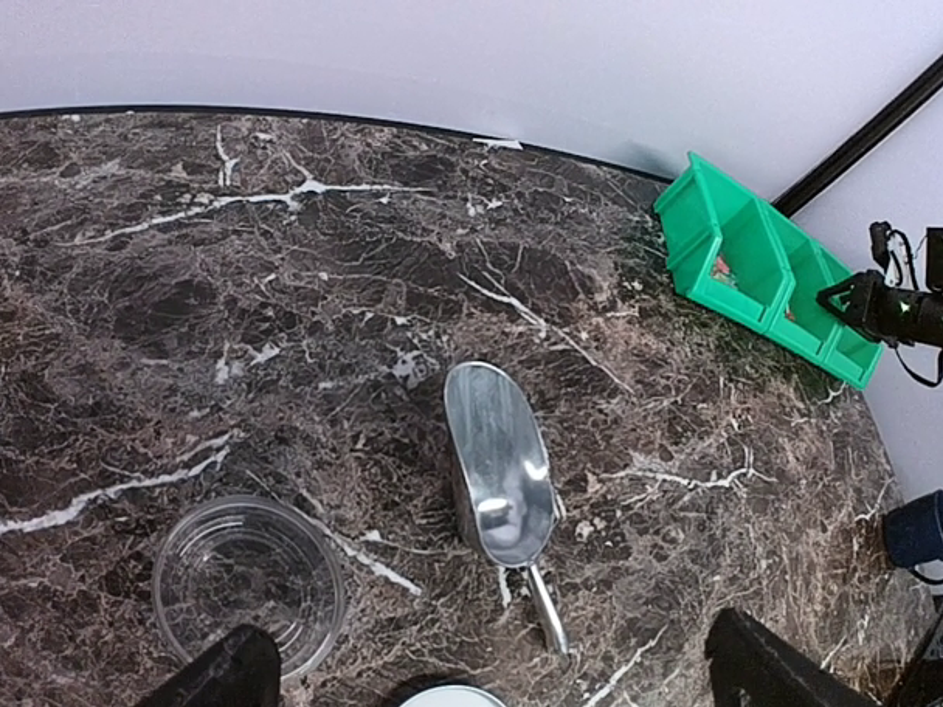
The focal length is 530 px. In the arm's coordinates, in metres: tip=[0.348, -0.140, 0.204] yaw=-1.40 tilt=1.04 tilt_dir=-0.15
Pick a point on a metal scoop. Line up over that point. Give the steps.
Metal scoop: pixel (504, 492)
Spot straight below the gripper: (322, 653)
Offset right in the picture ≈ 0.091 m
Offset up in the picture ≈ 0.095 m
Picture right, in the arm's axes = (cos(yaw), sin(yaw)) = (cos(-1.40), sin(-1.40)) = (0.170, -0.985)
Picture up, in the arm's axes = (-sin(yaw), cos(yaw)) = (0.985, 0.170)
Move = offset right × picture right + offset up × picture up = 0.091 × (0.170, -0.985) + 0.095 × (0.985, 0.170) = (0.109, -0.073) m
Goal = tip + move = (0.348, -0.140) + (0.109, -0.073) = (0.457, -0.213) m
Distance to move = √(0.109² + (-0.073)²) = 0.131 m
Lined up already (within 0.02 m)? 0.131 ≥ 0.02, so no
